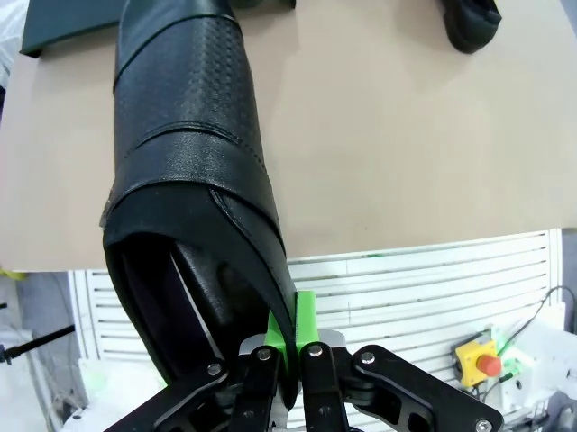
what is distance of the surface at (445, 289) to the camera
Use centimetres. Tell me briefly. Somewhere near 55.6 cm.
Tell me how far into the scene the surface at (518, 166) sits, measured from the camera. Use centimetres. Tell me briefly. Roughly 43.1 cm from the viewpoint.
Tell me if the surface at (177, 70) is nearer to the camera than 20 cm. Yes.
For the surface at (544, 383) and the surface at (320, 400), which is farther from the camera? Tell me briefly. The surface at (544, 383), by depth.
what's the real distance the surface at (320, 400) to the surface at (177, 70)
Use centimetres. Tell me briefly. Somewhere around 13.6 cm.
What's the depth to the surface at (443, 20)? Use centimetres. Tell me briefly. It's 43.4 cm away.
